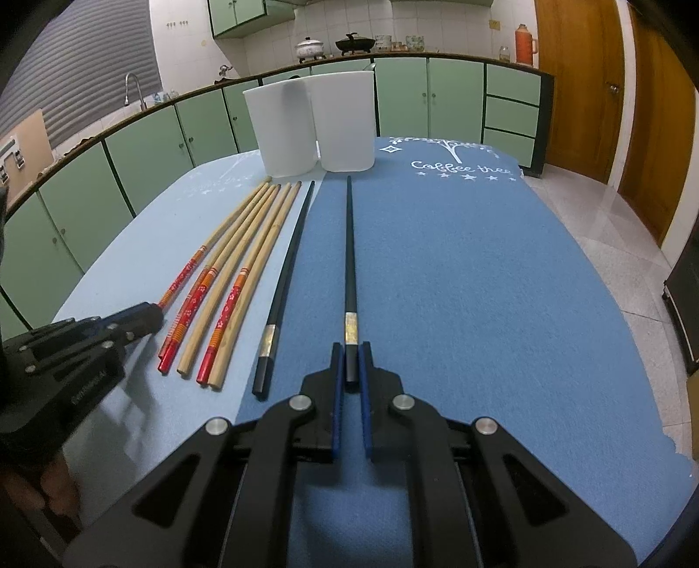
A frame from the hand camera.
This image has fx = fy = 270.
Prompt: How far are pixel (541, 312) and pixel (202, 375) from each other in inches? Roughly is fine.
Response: 8 inches.

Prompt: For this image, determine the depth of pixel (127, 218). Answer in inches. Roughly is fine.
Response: 41 inches.

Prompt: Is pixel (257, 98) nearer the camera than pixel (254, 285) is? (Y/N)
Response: N.

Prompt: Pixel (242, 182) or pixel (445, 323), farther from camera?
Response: Pixel (242, 182).

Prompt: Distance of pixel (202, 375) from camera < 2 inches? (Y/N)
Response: N.

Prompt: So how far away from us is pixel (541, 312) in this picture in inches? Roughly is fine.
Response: 5 inches.

